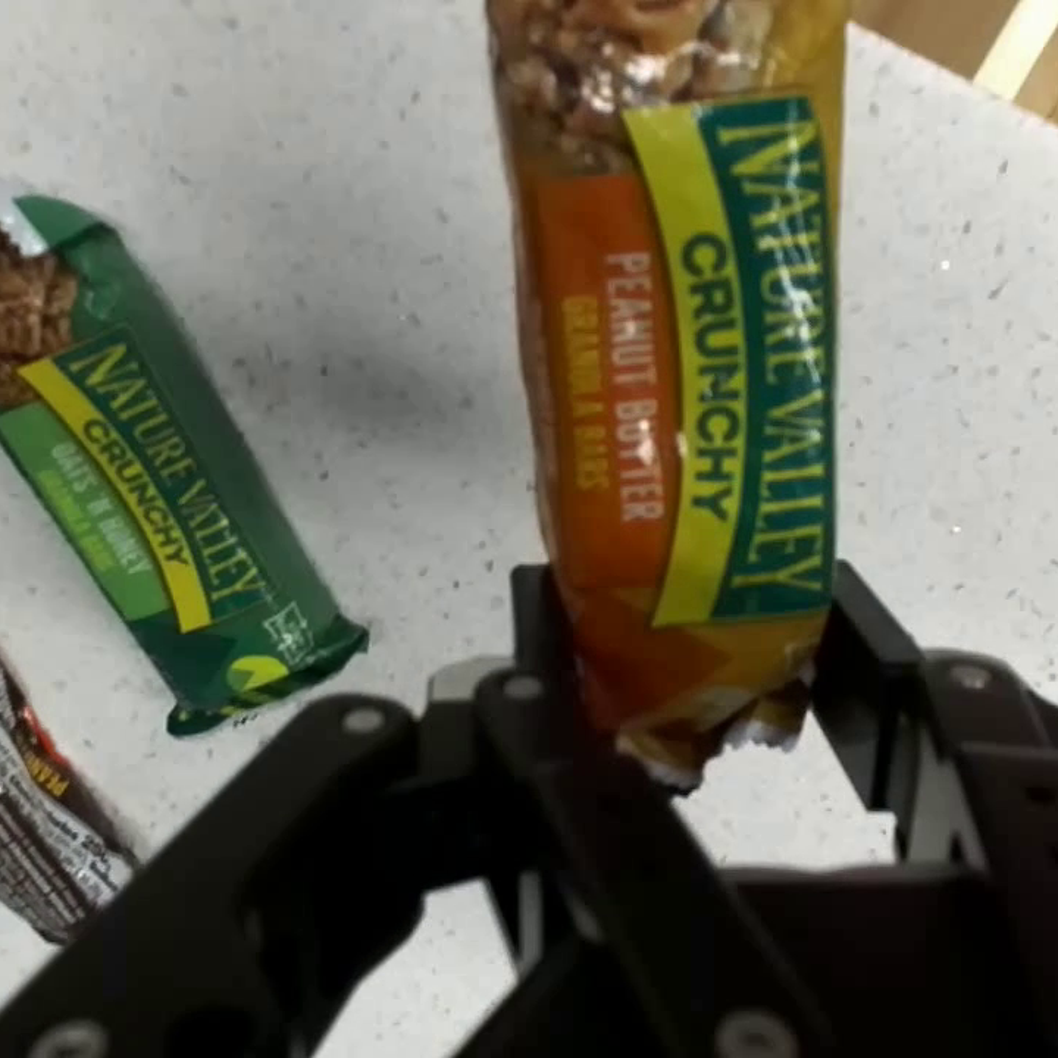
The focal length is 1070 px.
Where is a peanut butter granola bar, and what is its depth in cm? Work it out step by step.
Pixel: (678, 384)
Edge pixels: (528, 396), (833, 396)
Span in pixels = 833 - 528 = 305 px
True span ≈ 3.8 cm
Distance = focal length × true span / span in pixels = 1070 × 3.8 / 305 = 13.3 cm
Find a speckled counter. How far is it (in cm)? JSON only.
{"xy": [332, 163], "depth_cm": 21.9}
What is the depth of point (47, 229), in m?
0.201
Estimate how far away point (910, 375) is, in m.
0.238
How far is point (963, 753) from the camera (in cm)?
10.3
